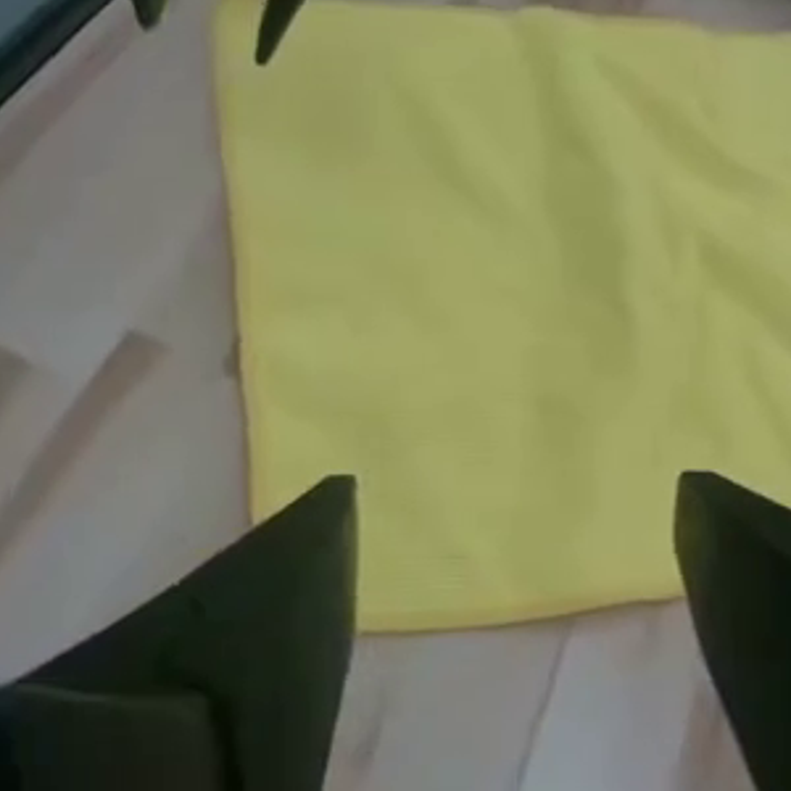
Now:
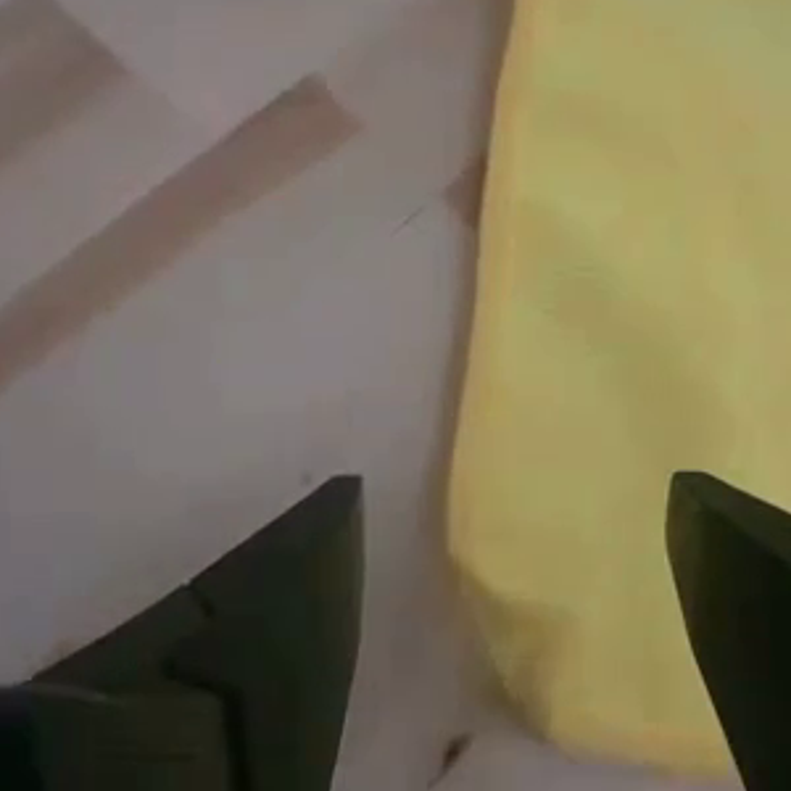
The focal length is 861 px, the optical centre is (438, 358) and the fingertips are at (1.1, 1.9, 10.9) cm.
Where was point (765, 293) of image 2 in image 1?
[426, 356]
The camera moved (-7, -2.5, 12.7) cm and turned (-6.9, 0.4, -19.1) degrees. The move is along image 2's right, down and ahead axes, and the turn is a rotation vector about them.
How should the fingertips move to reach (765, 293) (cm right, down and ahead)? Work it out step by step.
Same point in image 1: (426, 356)
Lens distortion: small
With the camera's turn undone = (426, 356) rotated by (6.9, -0.4, 19.1) degrees = (439, 249)
Shift in x = 439 - 765 = -326 px
Pixels from centre = 439 - 438 = 1 px
Depth = (focal length * move right - pixels from centre * move ahead) / shift = (861 * (-7) - 1 * 12.7) / (-326) = (-6027 - 12.7) / (-326) = -6039.7 / (-326) = 18.5 cm
Right of the camera = (x - centre x) * depth / focal length = (765 - 438) * 18.5 / 861 = 7.0 cm
Down from the camera = (y - centre y) * depth / focal length = (293 - 358) * 18.5 / 861 = -1.4 cm
Offset = (right, down, depth) - fingertips = (7.0, -1.4, 18.5) - (1.1, 1.9, 10.9) = (5.9, -3.3, 7.6) cm
Between the fingers? no
